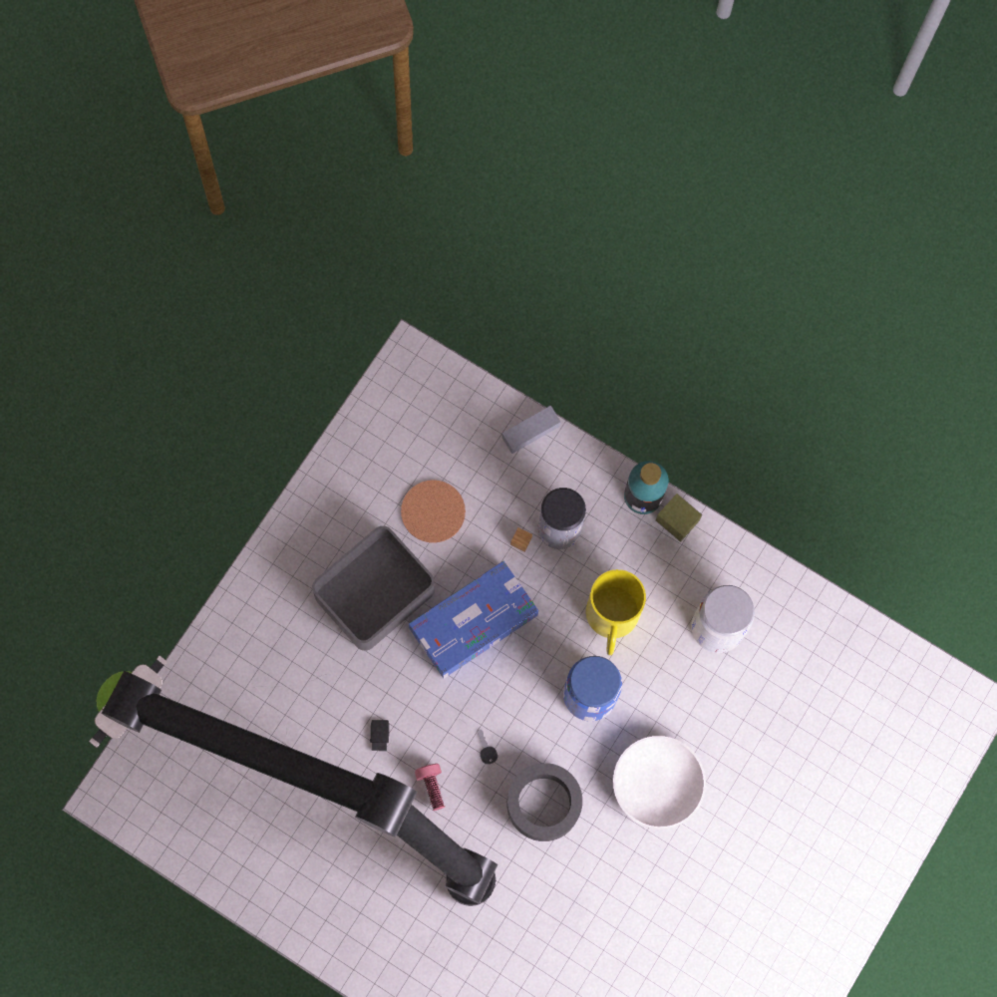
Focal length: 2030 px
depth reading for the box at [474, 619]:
3.0 meters
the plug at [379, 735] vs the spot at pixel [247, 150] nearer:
the plug at [379, 735]
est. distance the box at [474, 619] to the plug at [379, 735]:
0.2 meters
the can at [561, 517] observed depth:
3.0 meters
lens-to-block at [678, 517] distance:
3.1 meters
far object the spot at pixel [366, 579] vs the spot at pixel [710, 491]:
the spot at pixel [710, 491]
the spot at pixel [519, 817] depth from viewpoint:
2.9 meters
